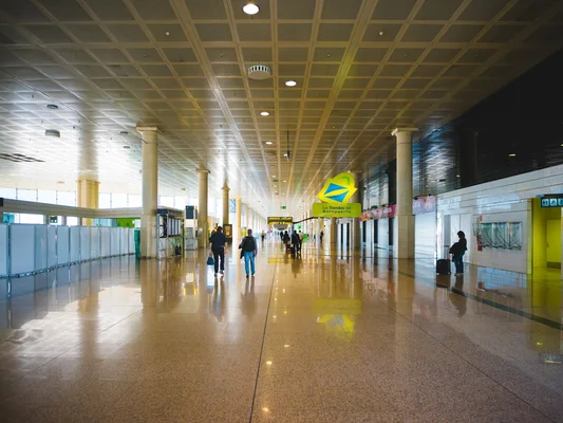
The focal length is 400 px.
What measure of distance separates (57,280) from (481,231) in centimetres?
1719

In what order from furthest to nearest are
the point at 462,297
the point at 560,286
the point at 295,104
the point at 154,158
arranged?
the point at 154,158 > the point at 295,104 > the point at 560,286 > the point at 462,297

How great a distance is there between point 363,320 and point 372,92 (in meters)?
11.2

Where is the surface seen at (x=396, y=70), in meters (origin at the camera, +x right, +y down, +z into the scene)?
(4.01, -4.90, 13.74)

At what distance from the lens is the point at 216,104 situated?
1751 cm

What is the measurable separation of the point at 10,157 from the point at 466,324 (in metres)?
34.1

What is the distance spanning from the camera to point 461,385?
13.7ft

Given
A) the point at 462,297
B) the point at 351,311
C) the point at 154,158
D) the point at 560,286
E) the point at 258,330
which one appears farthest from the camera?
the point at 154,158

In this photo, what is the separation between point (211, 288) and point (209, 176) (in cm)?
3115

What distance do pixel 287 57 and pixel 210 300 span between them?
804 centimetres

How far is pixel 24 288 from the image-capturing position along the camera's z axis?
1126 centimetres

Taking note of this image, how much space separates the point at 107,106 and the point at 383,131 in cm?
1407

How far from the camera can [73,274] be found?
48.3ft

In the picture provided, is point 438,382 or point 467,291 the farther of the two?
point 467,291

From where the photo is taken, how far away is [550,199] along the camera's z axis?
43.8 ft

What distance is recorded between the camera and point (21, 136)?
79.3 feet

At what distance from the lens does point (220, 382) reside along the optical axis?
4308mm

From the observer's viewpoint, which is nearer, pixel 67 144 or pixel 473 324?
pixel 473 324

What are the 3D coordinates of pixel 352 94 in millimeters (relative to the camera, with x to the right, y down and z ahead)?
(2889, -4754, 16156)

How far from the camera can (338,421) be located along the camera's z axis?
342 cm

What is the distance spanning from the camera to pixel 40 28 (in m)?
11.2

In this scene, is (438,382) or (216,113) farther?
(216,113)

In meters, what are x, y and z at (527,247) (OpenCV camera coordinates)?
(9.42, 1.39, 14.93)
